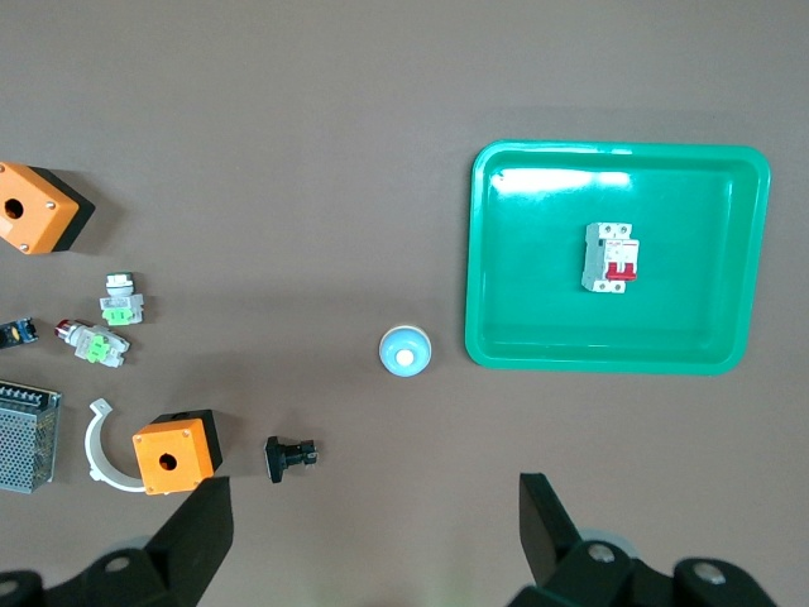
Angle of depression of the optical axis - 80 degrees
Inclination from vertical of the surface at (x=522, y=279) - 90 degrees
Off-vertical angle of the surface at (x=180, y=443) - 89 degrees
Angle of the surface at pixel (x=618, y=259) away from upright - 81 degrees
